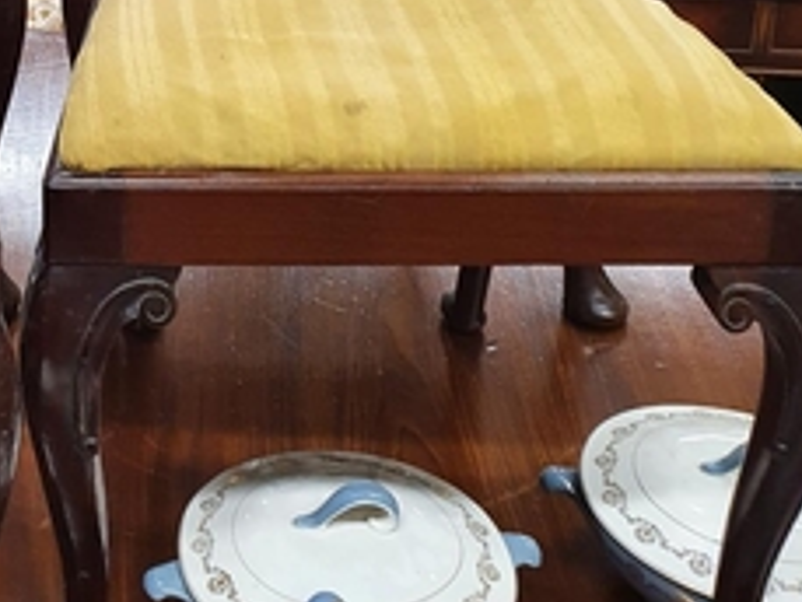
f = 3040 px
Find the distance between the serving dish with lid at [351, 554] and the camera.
approx. 1.86 m
